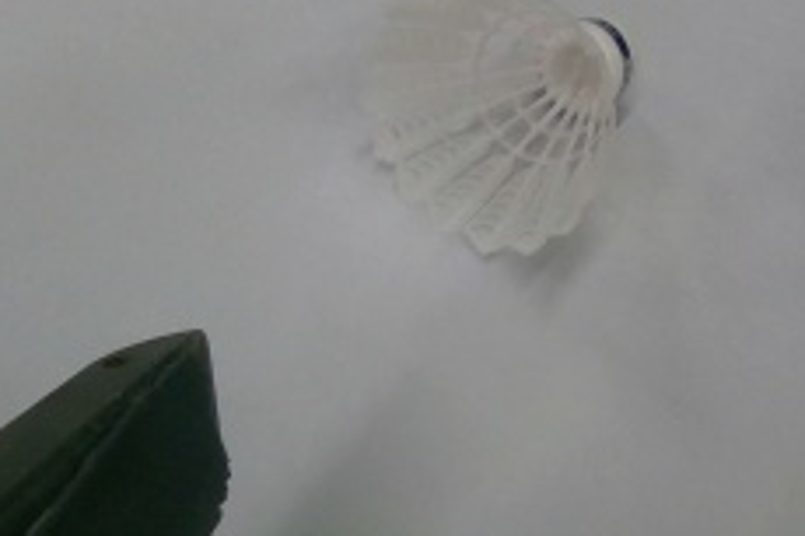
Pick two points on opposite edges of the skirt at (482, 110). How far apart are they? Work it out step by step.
Real span ≈ 7.1 cm
Endpoints: (369, 60), (599, 162)
Span in the image = sqrt((599 - 369)^2 + (162 - 60)^2) = 252 px
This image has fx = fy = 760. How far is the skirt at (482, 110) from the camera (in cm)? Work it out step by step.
Depth = focal length * real span / span in the image = 760 * 7.1 / 252 = 21.4 cm
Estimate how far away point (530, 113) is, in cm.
22.0
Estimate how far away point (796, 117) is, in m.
0.26
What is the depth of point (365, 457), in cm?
15.7
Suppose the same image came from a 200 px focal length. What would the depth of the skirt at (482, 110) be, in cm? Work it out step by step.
Depth = focal length * real span / span in the image = 200 * 7.1 / 252 = 5.6 cm
